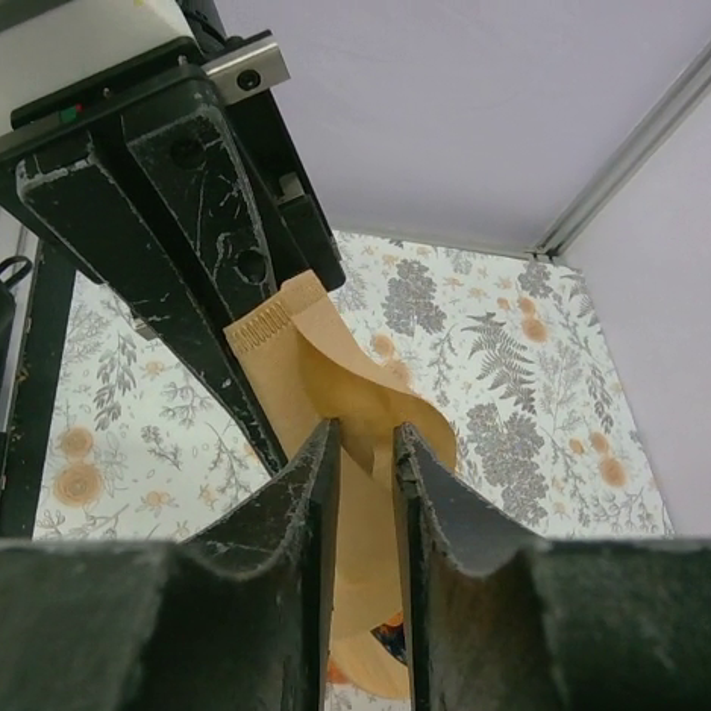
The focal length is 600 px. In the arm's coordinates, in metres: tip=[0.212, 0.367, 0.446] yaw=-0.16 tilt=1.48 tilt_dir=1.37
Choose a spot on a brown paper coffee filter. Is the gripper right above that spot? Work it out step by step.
Brown paper coffee filter: at (306, 367)
Where the gripper would land: (364, 436)
Error right in the image ~ -0.015 m
Error up in the image ~ 0.018 m
Image right, in the arm's axes = (cos(yaw), sin(yaw)) = (cos(-0.16), sin(-0.16)) = (0.987, -0.159)
Image up, in the arm's axes = (-sin(yaw), cos(yaw)) = (0.159, 0.987)
Move = error right * image right + error up * image up = -0.015 * (0.987, -0.159) + 0.018 * (0.159, 0.987) = (-0.012, 0.020) m
New position = tip + move = (0.212, 0.367) + (-0.012, 0.020) = (0.200, 0.387) m
Distance to move = sqrt((-0.012)**2 + 0.020**2) = 0.023 m
Lined up (within 0.02 m)? 0.023 >= 0.02, so no
